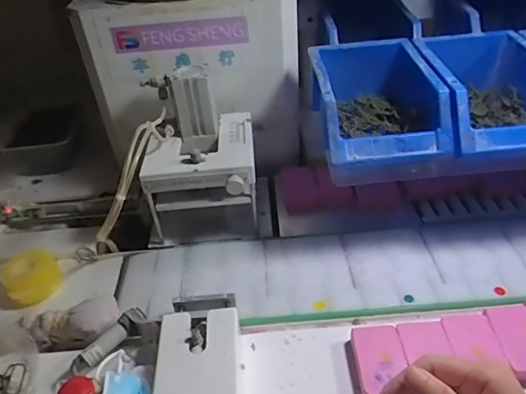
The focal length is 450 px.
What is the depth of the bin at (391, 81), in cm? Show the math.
Edges: (380, 40), (380, 182)
Physical span ≈ 16.0 cm
Span in pixels = 182 − 40 = 142 px
Distance = focal length × physical span ÷ span in pixels = 450 × 16.0 ÷ 142 = 50.7 cm
